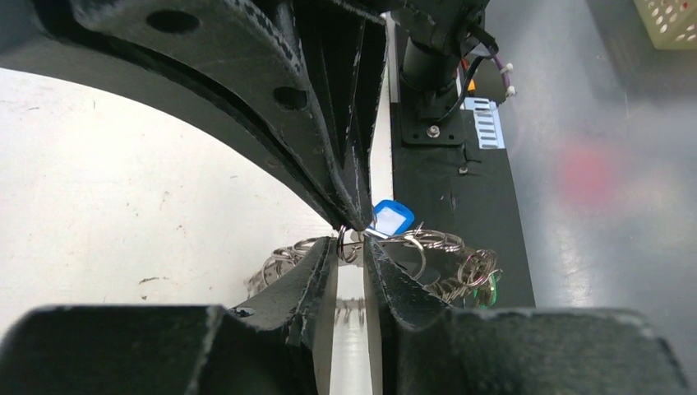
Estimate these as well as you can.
* **range to the surface at (266,56):** 7.3 cm
* **more distant of the surface at (34,302) / the surface at (255,309):** the surface at (34,302)
* **the surface at (600,234) or the surface at (342,368) nearer camera:** the surface at (342,368)
* **depth reading for the surface at (599,34):** 48.1 cm
* **the surface at (641,224) camera depth:** 37.1 cm
* **d(the surface at (255,309), the surface at (599,34)):** 59.7 cm
